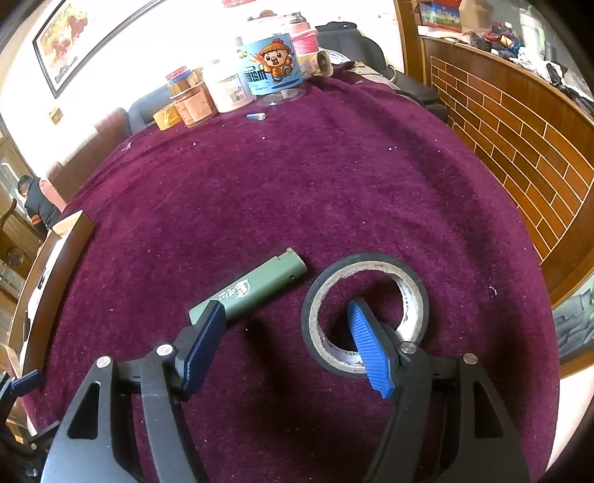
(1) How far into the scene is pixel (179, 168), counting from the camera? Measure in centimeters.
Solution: about 29.6 centimeters
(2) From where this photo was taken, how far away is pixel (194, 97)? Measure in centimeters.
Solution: about 36.4 centimeters
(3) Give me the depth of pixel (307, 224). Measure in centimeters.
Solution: about 16.8 centimeters
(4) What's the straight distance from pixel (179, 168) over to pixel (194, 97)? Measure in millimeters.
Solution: about 198 millimeters
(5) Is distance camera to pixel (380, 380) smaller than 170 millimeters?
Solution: yes
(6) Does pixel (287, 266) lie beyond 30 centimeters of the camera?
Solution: no
